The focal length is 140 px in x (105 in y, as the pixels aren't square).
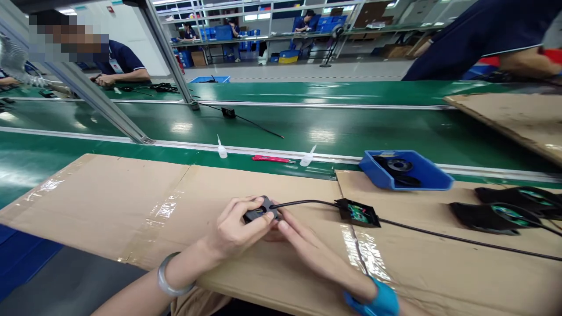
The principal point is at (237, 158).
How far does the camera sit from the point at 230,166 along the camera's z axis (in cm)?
43.3

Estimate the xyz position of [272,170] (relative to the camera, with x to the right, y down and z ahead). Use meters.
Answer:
(0.103, 0.045, 0.409)

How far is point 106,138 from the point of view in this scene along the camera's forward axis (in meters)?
0.607

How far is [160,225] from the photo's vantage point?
320mm

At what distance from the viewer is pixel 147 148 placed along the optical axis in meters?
0.537

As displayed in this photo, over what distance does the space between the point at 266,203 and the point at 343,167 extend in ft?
1.001

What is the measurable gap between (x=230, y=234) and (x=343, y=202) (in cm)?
25.7

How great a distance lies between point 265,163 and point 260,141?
0.254 m

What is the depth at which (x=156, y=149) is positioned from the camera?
0.532 metres

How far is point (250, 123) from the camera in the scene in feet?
2.107

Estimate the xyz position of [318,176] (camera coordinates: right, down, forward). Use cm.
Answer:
(22.4, 6.5, 38.6)

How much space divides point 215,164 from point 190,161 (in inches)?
3.68

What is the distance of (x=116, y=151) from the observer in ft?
1.756

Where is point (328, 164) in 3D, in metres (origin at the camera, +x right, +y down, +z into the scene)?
(0.269, 0.025, 0.412)

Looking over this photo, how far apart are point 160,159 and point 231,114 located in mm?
401

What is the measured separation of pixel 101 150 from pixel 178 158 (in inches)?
13.32

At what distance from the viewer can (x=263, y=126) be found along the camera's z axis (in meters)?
0.610

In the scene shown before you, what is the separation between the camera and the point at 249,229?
188 mm
